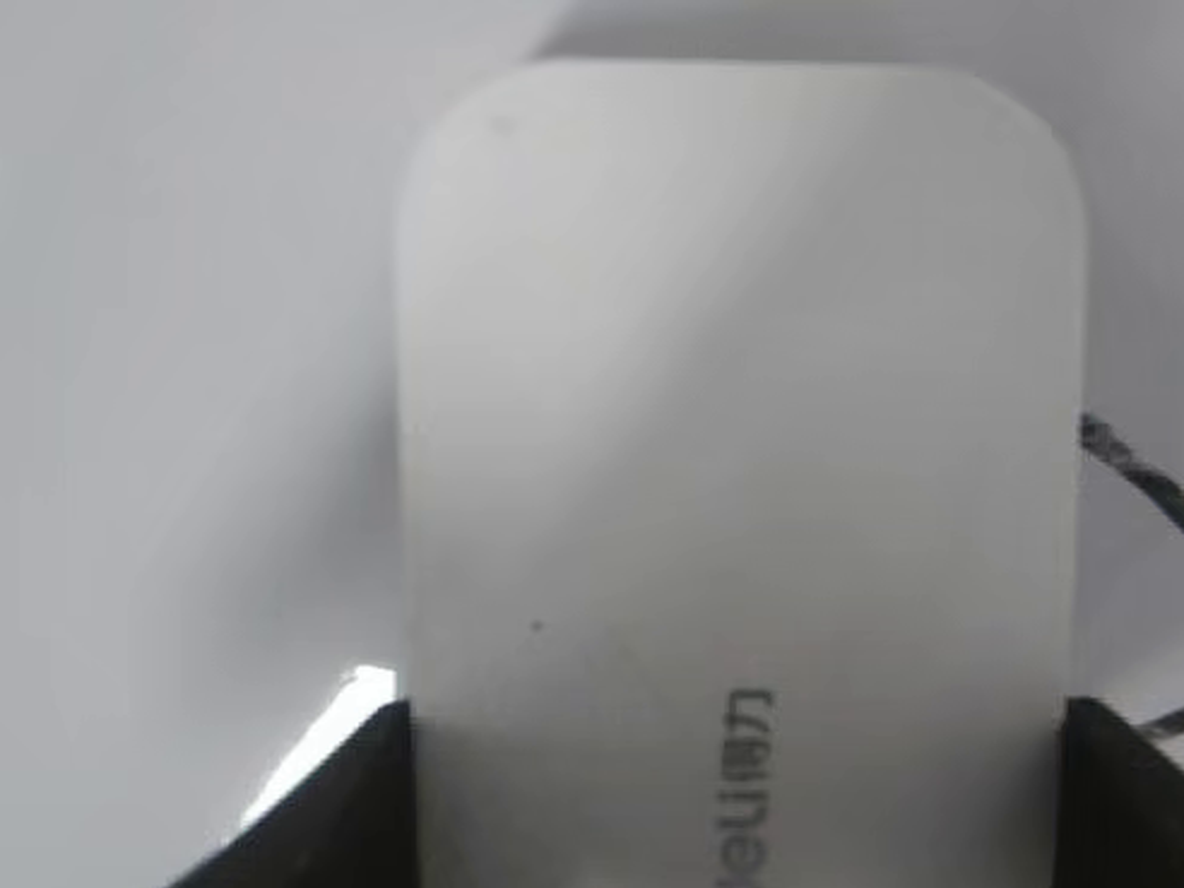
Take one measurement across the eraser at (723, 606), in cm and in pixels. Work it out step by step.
Actual span ≈ 5.9 cm
Edge pixels: (412, 606), (1072, 606)
Apparent span = 1072 - 412 = 660 px
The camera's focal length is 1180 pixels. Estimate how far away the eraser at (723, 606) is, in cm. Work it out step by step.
Depth = focal length * actual span / apparent span = 1180 * 5.9 / 660 = 10.5 cm
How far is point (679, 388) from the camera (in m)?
0.101
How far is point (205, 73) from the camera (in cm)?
13.9
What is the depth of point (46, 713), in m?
0.154
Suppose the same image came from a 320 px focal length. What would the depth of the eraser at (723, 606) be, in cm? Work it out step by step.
Depth = focal length * actual span / apparent span = 320 * 5.9 / 660 = 2.9 cm
